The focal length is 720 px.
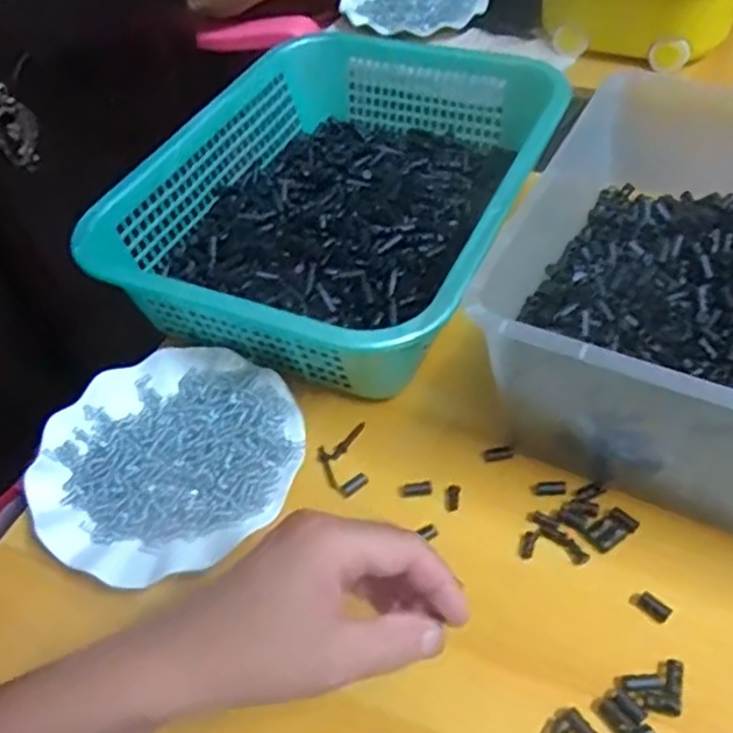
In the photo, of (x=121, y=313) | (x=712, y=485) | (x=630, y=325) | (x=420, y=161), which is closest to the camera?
(x=712, y=485)

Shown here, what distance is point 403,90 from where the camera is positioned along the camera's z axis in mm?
730

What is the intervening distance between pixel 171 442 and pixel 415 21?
0.660 m

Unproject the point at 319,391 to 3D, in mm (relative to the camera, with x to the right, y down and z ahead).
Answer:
(-36, 19, 547)

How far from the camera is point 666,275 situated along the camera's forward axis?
0.511m

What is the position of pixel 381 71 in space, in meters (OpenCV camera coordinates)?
(0.015, -0.300, 0.734)

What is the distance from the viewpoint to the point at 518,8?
0.902 m

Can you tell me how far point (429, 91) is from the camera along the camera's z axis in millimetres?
719

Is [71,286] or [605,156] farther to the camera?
[71,286]

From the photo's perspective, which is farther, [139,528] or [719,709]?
[139,528]

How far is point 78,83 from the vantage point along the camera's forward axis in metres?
0.767

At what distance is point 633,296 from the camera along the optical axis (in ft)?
1.625

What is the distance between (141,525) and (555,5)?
734 mm

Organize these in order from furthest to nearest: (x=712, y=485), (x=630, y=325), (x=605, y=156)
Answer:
(x=605, y=156) > (x=630, y=325) > (x=712, y=485)

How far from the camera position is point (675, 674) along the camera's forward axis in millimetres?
392

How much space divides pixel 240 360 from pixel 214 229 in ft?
0.416

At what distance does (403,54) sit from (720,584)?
555 mm

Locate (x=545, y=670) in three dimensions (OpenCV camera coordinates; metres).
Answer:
(0.100, 0.171, 0.405)

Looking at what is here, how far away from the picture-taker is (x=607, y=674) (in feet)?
1.313

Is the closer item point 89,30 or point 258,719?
point 258,719

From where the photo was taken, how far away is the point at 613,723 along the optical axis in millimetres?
381

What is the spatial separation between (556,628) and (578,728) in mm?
55

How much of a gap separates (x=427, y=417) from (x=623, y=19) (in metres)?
0.557
